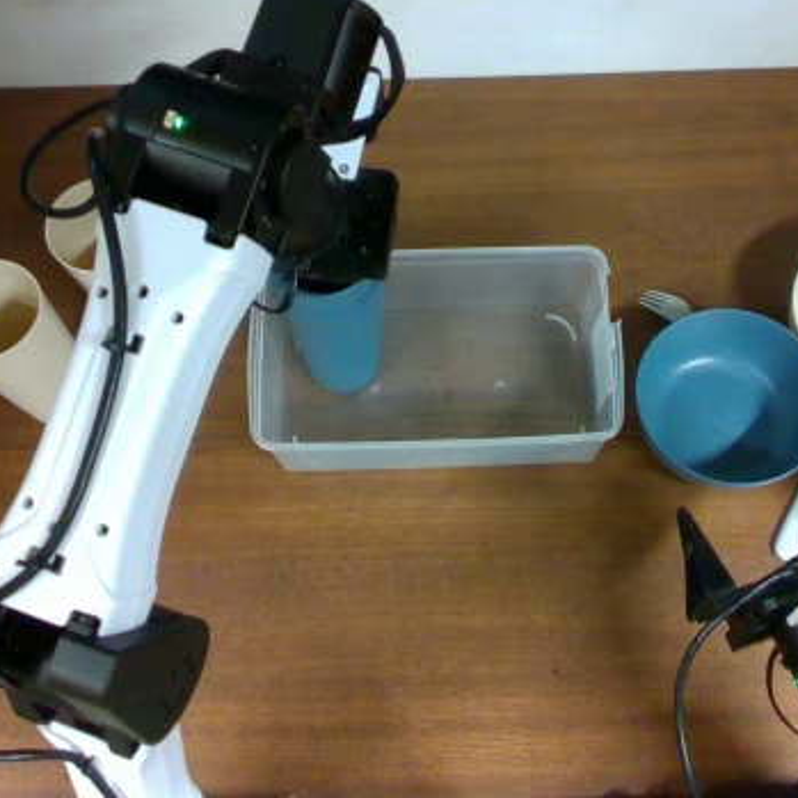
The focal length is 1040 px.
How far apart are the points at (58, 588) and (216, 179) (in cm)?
17.9
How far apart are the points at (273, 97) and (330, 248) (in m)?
0.163
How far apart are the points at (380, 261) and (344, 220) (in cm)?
3.5
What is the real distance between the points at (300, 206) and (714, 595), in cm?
39.3
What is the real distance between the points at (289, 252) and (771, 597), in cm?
38.5
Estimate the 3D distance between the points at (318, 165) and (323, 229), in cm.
8.6
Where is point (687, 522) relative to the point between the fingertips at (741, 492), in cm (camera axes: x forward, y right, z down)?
-2.4, -4.5, 1.9
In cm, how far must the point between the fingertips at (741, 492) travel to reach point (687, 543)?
5.8
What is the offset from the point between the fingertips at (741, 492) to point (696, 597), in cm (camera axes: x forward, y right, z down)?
-2.4, -3.9, 7.2
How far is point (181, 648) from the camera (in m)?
0.487
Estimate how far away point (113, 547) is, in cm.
42.7
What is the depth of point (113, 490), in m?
0.427
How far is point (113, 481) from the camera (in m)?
0.428
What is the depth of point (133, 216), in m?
0.434
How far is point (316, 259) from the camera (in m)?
0.609
